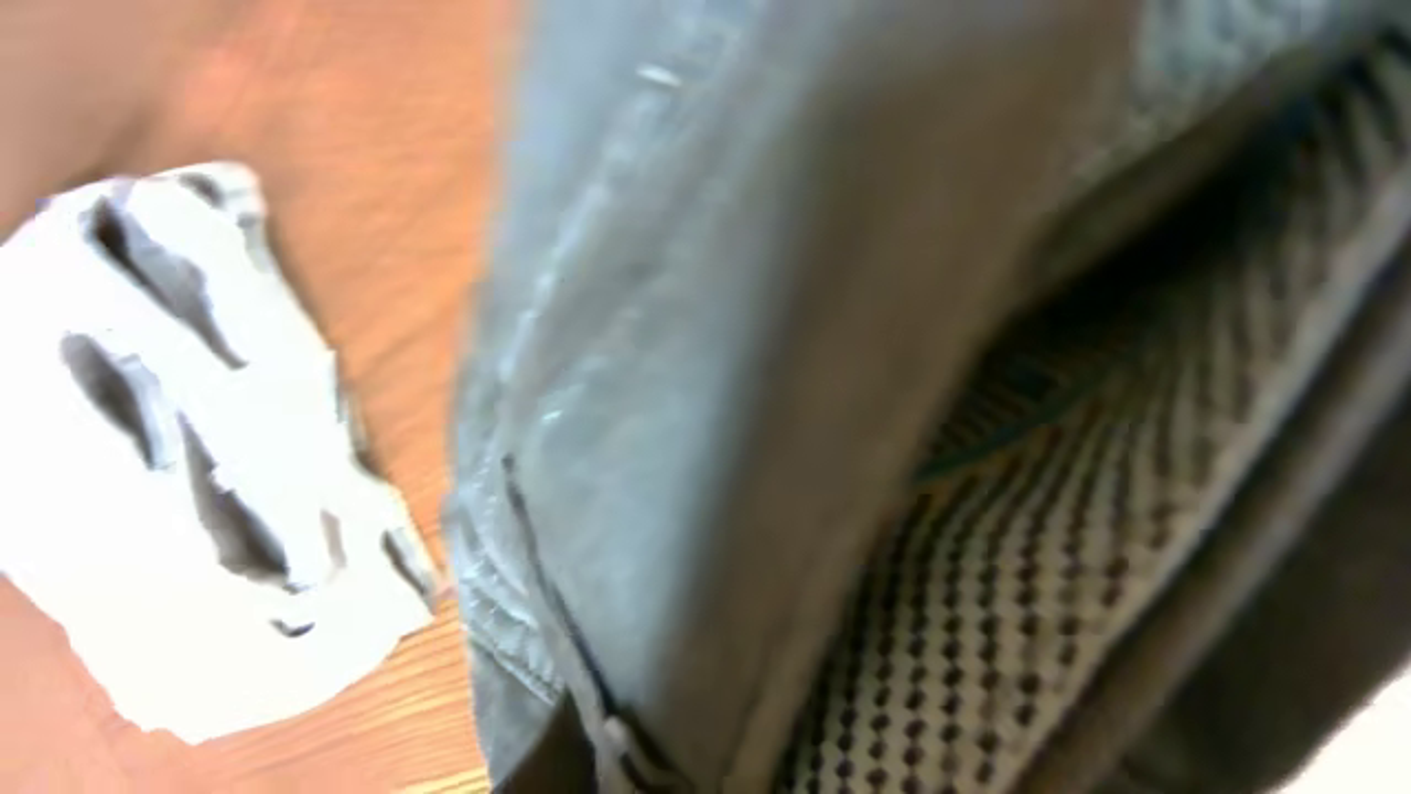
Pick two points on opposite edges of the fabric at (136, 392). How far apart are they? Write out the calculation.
Physical span ≈ 29.3 cm
Edge pixels: (50, 204), (284, 716)
Span in pixels = √((284 − 50)² + (716 − 204)²) = 563 px
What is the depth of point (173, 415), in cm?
32.8
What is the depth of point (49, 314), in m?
0.331
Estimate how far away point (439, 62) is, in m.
0.277
